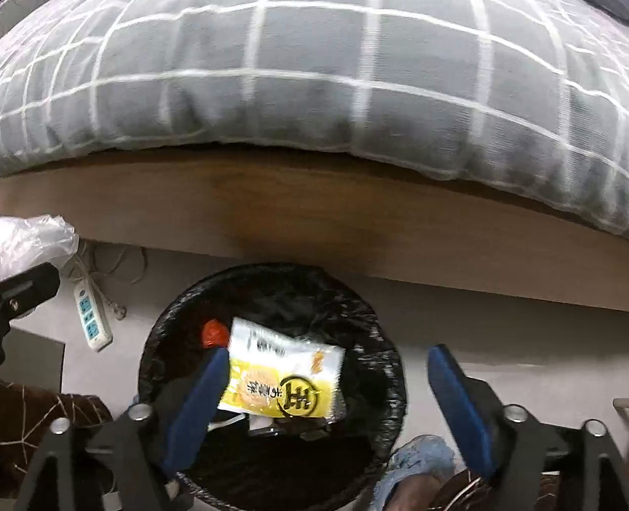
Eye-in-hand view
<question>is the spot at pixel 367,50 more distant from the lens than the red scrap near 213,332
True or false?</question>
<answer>false</answer>
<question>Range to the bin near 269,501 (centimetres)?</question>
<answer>about 24.7 centimetres</answer>
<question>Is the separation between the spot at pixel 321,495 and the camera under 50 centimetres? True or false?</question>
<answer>true</answer>
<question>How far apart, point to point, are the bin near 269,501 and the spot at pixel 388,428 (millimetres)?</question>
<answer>about 153 millimetres</answer>
